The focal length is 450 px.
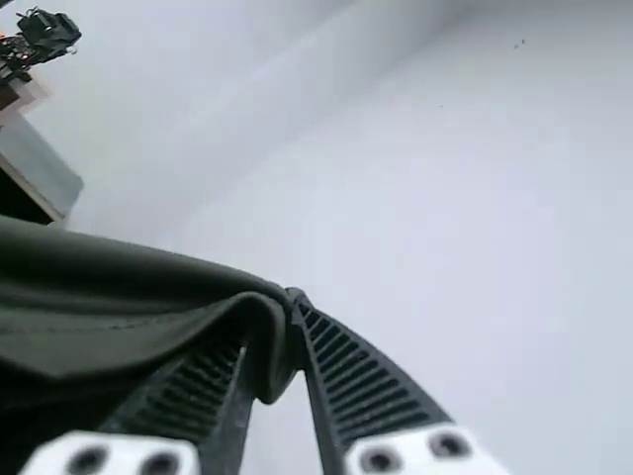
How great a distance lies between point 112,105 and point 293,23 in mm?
552

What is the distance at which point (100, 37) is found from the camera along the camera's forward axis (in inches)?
44.51

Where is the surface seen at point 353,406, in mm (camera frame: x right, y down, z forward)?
(8, 34, 89)

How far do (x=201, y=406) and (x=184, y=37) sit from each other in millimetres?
1219

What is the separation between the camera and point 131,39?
1138 millimetres

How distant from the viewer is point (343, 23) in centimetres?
116.3

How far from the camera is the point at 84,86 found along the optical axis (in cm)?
121.8

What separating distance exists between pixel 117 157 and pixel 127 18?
1.376 ft

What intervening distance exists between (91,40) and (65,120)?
0.267 metres

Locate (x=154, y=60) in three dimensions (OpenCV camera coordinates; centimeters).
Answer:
(-40.9, -44.7, 117.9)

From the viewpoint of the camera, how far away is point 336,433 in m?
0.082

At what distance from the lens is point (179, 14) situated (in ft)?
3.643

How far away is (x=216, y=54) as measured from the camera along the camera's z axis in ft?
3.872

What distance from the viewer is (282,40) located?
1165mm

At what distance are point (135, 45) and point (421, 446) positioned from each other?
1277 mm

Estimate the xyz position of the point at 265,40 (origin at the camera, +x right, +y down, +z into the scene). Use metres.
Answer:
(-0.118, -0.495, 1.164)

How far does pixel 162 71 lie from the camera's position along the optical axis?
1199mm
